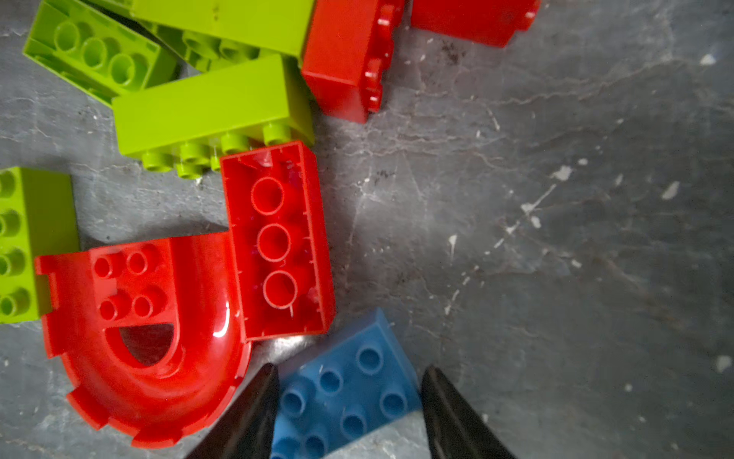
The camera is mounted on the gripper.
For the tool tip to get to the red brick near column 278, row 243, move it 2.7 cm left, 4.0 cm up and 2.3 cm forward.
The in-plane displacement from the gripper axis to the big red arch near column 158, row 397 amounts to 8.4 cm left and 2.5 cm down.
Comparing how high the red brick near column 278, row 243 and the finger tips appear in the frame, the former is higher.
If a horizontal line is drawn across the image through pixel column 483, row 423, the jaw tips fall above it.
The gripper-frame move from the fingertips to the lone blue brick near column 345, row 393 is 0.2 cm left, 0.2 cm down and 0.4 cm back.
